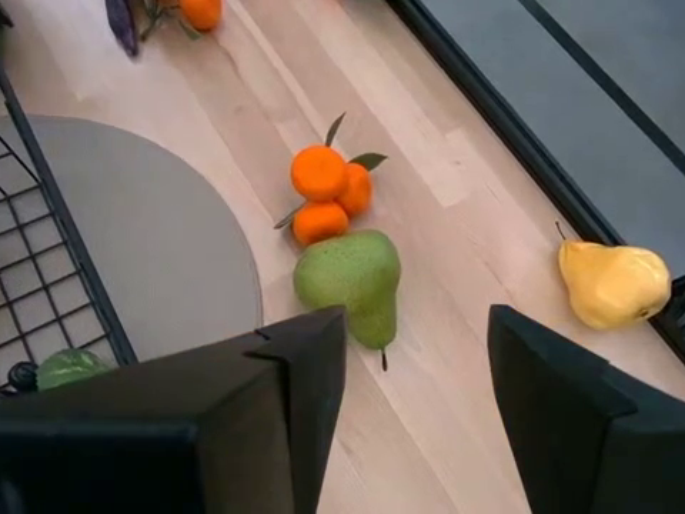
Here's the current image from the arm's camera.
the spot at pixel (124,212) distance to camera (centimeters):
39
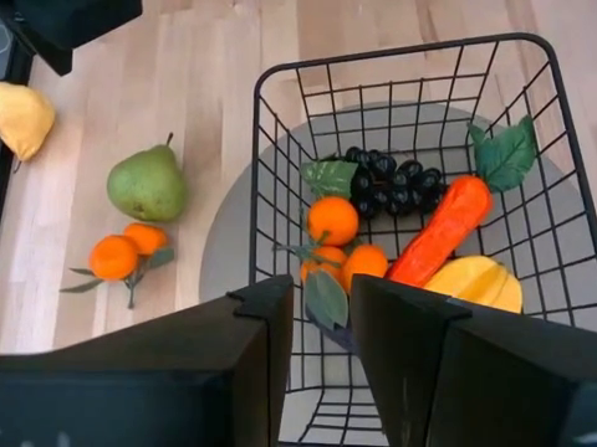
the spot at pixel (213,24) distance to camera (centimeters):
53
